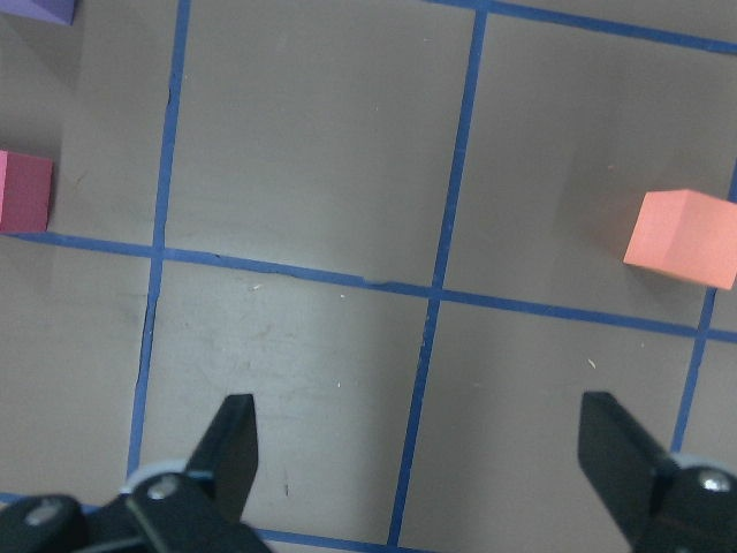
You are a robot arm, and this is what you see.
[request] Is the small matte orange foam cube located at (684, 235) beyond where the jaws end up after a 200mm advance along their pointing direction?
[reply] Yes
[request] Which horizontal and vertical shift centers the end effector on the small matte orange foam cube located at (684, 235), in millimetres? Roughly is fine.
[reply] right 215, then up 16
